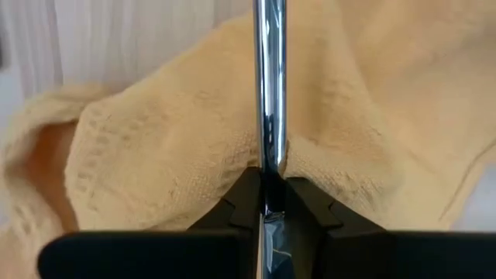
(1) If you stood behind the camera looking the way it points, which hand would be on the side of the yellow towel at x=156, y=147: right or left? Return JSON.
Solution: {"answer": "left"}
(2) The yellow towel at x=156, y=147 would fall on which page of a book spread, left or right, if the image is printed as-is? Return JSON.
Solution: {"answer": "left"}
